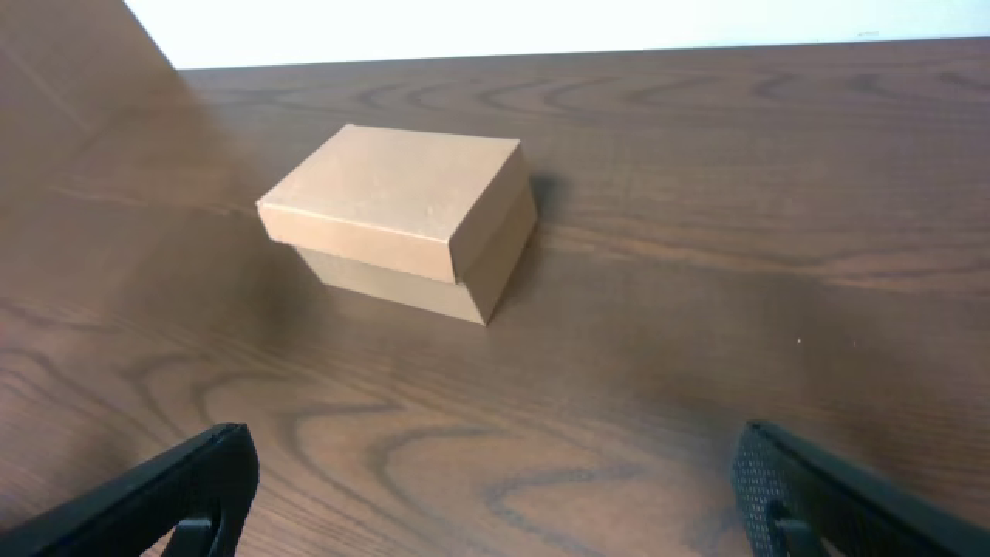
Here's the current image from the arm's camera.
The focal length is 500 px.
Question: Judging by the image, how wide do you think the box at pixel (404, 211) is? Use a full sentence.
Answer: Measured across, the box at pixel (404, 211) comes to 6.3 in.

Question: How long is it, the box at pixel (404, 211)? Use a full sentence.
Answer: The true length of the box at pixel (404, 211), not its pixel size, is 8.8 in.

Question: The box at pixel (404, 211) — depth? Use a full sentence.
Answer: In camera coordinates, the box at pixel (404, 211) has a depth of 15.2 in.

